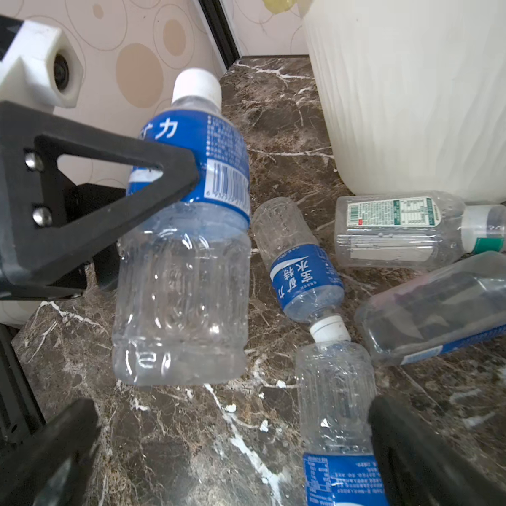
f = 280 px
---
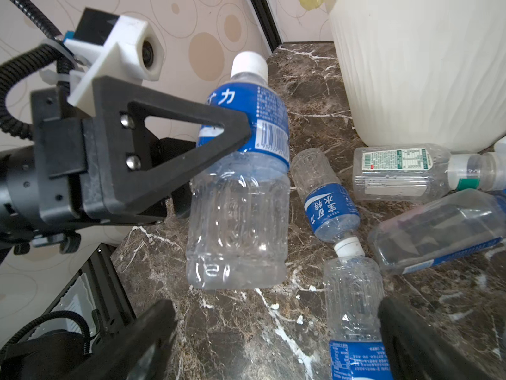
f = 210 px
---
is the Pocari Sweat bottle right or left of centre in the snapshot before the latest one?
right

